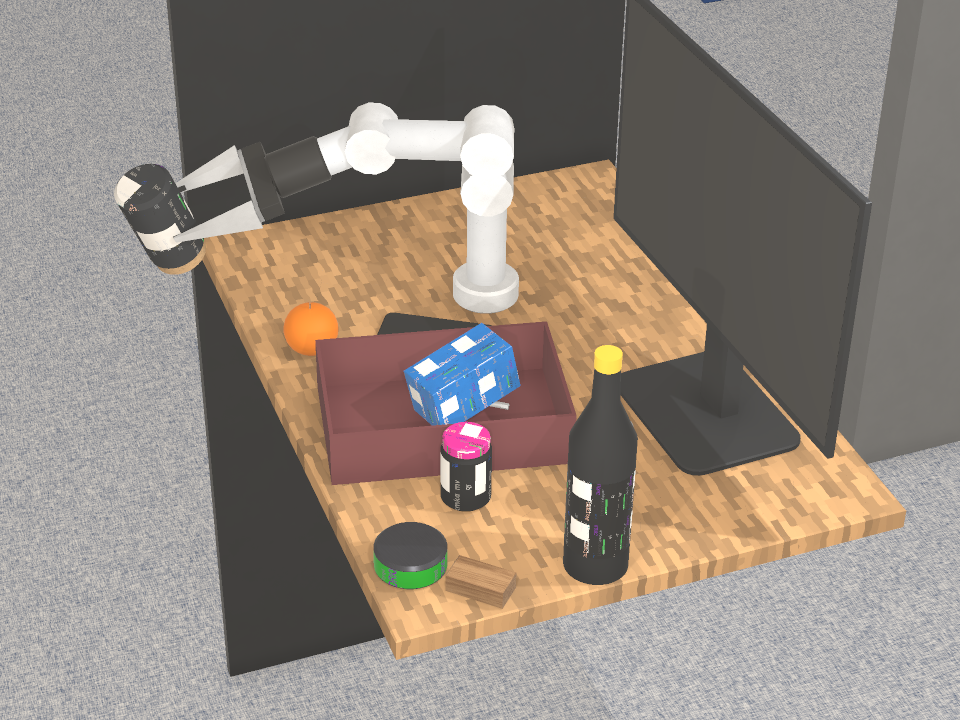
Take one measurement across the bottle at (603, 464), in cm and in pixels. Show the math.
True size ≈ 7.4 cm
Opposite edges: (568, 462), (635, 467)
Size in pixels = √((635 − 568)² + (467 − 462)²) = 67 px
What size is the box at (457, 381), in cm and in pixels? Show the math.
True size ≈ 14.4 cm
Opposite edges: (414, 408), (511, 348)
Size in pixels = √((511 − 414)² + (408 − 348)²) = 114 px
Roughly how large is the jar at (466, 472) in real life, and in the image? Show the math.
True size ≈ 10.7 cm
Opposite edges: (466, 422), (466, 511)
Size in pixels = 511 − 422 = 89 px
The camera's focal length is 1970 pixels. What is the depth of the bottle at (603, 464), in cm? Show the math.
Depth = focal length × true size / size in pixels = 1970 × 7.4 / 67 = 217.6 cm
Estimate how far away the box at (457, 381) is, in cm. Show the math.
Depth = focal length × true size / size in pixels = 1970 × 14.4 / 114 = 248.8 cm
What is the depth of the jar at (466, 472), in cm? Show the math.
Depth = focal length × true size / size in pixels = 1970 × 10.7 / 89 = 236.8 cm
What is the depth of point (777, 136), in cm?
216.7
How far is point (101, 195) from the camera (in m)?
4.607
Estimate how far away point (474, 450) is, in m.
2.295
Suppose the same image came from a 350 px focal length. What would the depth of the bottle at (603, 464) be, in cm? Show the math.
Depth = focal length × true size / size in pixels = 350 × 7.4 / 67 = 38.7 cm
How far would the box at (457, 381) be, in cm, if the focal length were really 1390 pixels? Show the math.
Depth = focal length × true size / size in pixels = 1390 × 14.4 / 114 = 175.6 cm
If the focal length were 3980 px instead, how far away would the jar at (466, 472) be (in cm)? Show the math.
Depth = focal length × true size / size in pixels = 3980 × 10.7 / 89 = 478.5 cm
